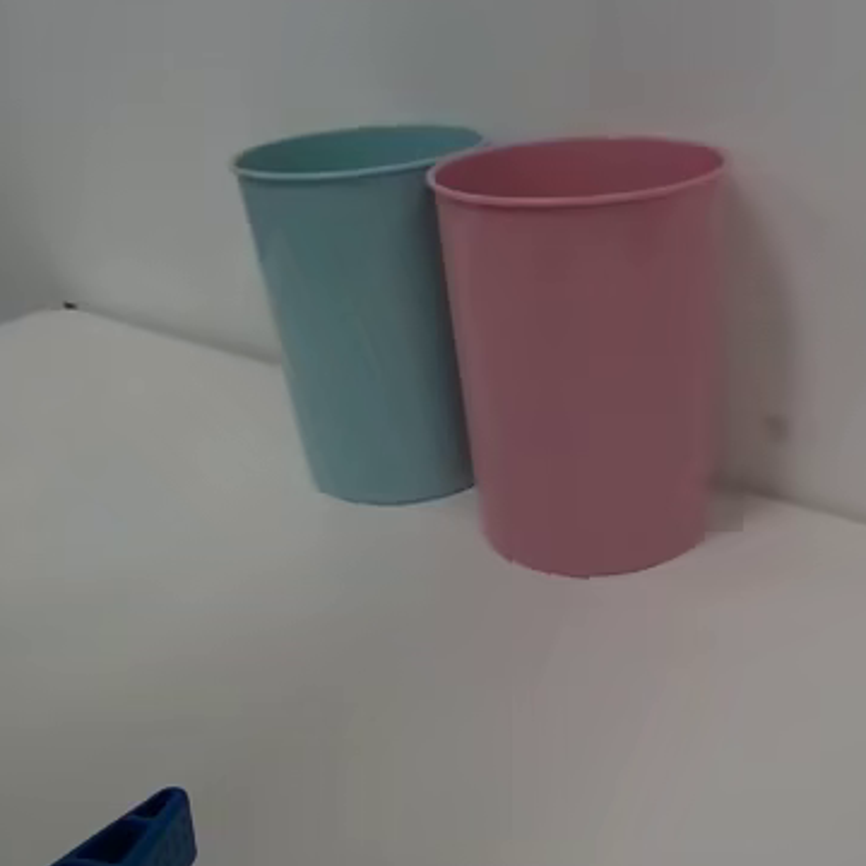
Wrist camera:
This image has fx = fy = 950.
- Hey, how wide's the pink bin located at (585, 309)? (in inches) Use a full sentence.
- The real-world width of the pink bin located at (585, 309) is close to 5.6 inches.
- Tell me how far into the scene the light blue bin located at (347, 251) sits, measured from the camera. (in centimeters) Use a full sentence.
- In this image, the depth of the light blue bin located at (347, 251) is roughly 56.1 centimeters.
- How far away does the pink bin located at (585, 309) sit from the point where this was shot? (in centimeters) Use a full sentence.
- The pink bin located at (585, 309) appears at a camera distance of 47.5 centimeters.
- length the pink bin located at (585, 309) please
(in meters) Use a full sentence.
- Physically, the pink bin located at (585, 309) is about 0.262 meters in length.
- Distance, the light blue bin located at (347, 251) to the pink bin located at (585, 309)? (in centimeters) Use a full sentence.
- Measured in 3D, the distance from the light blue bin located at (347, 251) to the pink bin located at (585, 309) is 17.1 centimeters.
